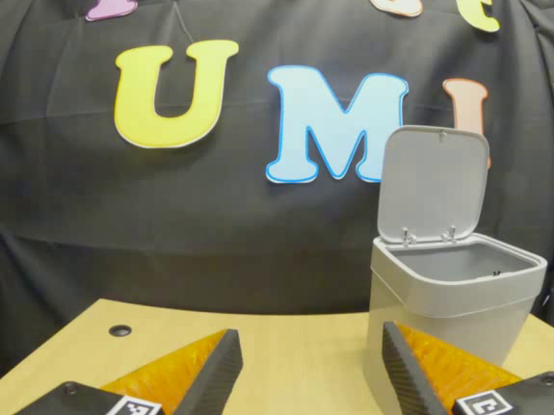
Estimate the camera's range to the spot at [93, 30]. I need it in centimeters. The depth is 70.8 cm.
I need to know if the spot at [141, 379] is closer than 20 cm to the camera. Yes.
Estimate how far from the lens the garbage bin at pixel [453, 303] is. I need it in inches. The camera is 11.5 in from the garbage bin at pixel [453, 303].
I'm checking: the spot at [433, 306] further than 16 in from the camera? No.
